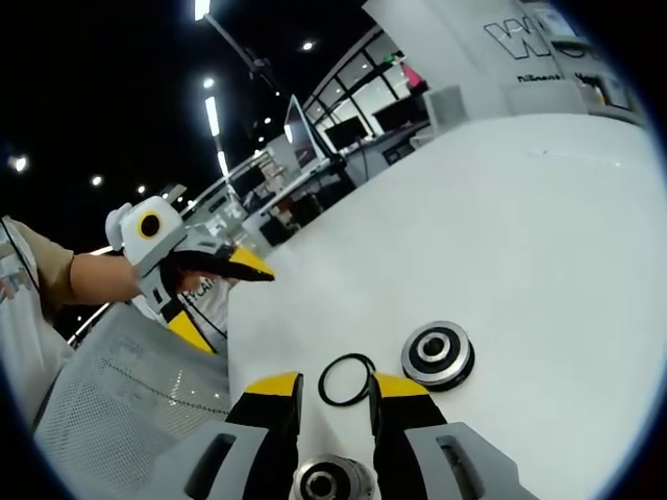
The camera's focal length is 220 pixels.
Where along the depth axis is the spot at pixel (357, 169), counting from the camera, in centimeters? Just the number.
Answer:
194.2
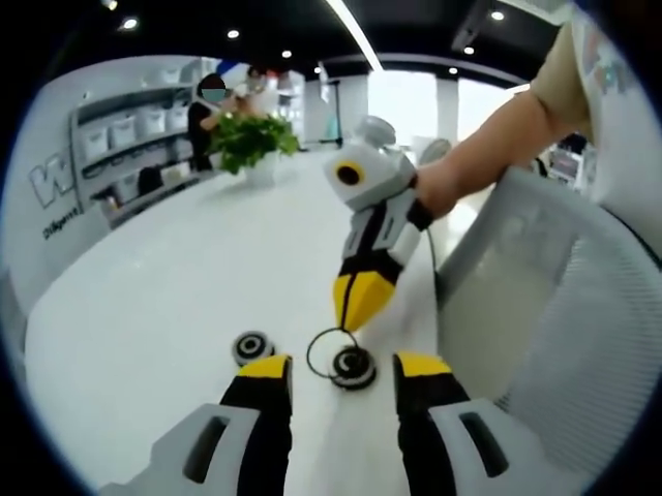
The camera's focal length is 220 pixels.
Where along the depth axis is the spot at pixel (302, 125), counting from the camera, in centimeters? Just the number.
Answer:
423.0
